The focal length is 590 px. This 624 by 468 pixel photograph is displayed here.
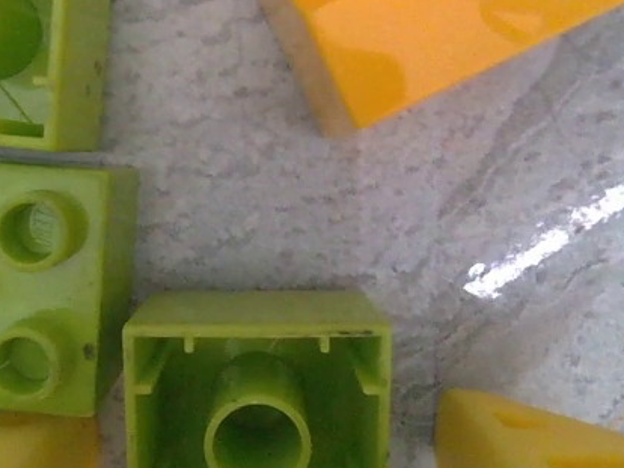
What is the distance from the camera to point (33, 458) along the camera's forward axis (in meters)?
0.070

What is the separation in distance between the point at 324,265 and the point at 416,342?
1.9 centimetres

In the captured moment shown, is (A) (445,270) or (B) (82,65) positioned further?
(A) (445,270)

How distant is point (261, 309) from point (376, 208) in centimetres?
2.6

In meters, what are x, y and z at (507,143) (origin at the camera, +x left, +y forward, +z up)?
(-0.030, 0.093, 0.014)

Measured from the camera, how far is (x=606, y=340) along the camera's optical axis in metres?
0.098

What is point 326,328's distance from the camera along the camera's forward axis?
0.233 feet

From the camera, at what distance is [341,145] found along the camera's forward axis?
9.1 cm

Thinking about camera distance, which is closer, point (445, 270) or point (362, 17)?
point (362, 17)

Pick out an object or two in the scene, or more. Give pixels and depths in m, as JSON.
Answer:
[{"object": "upturned lime lego", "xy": [256, 417], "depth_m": 0.089}]

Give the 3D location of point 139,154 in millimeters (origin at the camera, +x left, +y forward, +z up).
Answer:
(26, 88, 12)

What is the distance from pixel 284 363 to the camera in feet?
0.293

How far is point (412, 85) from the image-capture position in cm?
6.0

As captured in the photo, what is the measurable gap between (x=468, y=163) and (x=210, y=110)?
40 millimetres

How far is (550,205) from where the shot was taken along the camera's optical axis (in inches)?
3.73

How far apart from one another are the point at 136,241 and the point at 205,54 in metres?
0.030

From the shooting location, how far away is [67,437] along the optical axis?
0.263 ft
